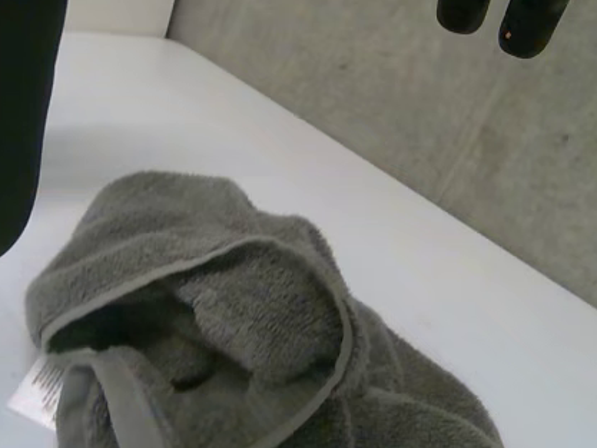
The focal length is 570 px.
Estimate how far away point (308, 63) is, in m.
0.84
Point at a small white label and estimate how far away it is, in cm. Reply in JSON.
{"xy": [33, 401], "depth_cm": 28.9}
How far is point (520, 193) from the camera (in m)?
0.68
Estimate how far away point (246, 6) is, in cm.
89.8
